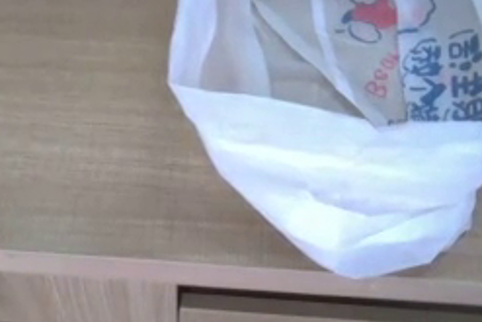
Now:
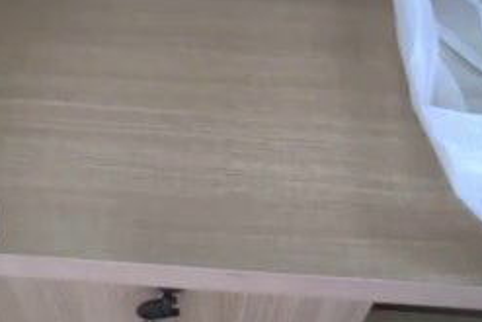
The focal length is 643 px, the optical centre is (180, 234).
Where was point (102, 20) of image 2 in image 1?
out of view
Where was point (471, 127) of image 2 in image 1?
[219, 107]
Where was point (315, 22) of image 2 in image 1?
[147, 8]
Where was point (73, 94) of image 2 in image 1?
out of view
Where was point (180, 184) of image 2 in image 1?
out of view
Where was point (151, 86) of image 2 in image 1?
out of view
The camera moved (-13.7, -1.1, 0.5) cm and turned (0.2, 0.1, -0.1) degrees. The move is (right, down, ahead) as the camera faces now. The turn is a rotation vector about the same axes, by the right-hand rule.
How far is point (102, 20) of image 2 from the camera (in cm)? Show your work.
Match in image 1: out of view, so can't triangulate
Depth ≈ 51.1 cm
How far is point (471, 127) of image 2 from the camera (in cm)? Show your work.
Match in image 1: (219, 107)
Lens distortion: small
Corrected for the turn = (219, 107) rotated by (-0.2, -0.1, 0.1) degrees = (218, 109)
Shift in x = 218 - 471 = -253 px
Pixels from centre = 218 - 180 = 38 px
Depth = (focal length × move right - pixels from centre × move ahead) / shift = (643 × (-13.7) - 38 × 0.5) / (-253) = (-8809.1 - 19) / (-253) = -8828.1 / (-253) = 34.9 cm
